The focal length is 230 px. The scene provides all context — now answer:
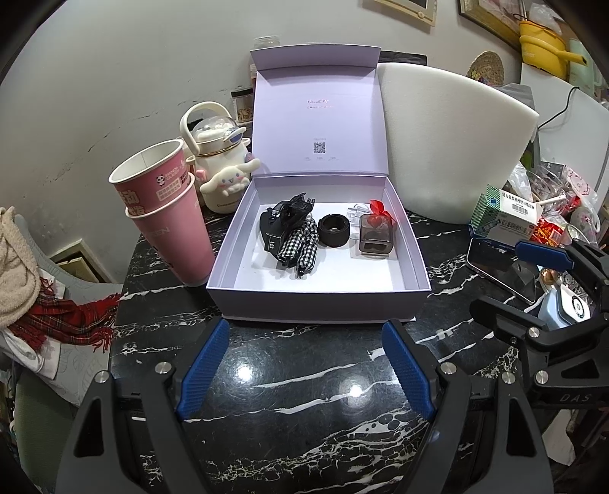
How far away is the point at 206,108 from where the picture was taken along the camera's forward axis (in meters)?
0.306

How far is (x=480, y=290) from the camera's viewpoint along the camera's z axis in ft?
0.831

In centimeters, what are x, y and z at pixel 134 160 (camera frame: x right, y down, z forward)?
(-19.4, -11.1, 19.9)

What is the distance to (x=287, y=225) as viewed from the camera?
28.5 centimetres

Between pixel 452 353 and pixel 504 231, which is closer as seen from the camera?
pixel 452 353

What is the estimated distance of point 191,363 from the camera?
7.5 centimetres

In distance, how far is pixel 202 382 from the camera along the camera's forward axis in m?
0.077

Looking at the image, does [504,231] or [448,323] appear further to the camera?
[504,231]

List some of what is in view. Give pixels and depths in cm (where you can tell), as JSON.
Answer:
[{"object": "red bow", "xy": [377, 208], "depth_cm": 30.8}, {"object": "checked ribbon", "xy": [295, 237], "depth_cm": 28.7}, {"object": "black ring", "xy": [334, 230]}, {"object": "medicine box", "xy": [506, 216]}, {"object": "open lilac box", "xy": [320, 304], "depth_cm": 22.0}, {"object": "white foam block", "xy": [453, 152], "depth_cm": 27.0}]

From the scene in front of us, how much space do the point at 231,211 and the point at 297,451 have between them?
0.362 meters

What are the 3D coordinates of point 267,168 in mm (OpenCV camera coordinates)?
(-58, -145, 358)

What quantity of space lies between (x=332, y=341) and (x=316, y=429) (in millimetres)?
95

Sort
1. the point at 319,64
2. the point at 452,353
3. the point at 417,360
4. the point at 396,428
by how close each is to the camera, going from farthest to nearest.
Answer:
the point at 319,64, the point at 452,353, the point at 396,428, the point at 417,360

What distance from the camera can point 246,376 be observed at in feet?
0.691

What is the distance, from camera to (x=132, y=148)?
0.453 m

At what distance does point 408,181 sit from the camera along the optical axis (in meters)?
0.347

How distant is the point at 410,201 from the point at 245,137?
38.1 cm

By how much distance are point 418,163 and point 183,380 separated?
39.0cm
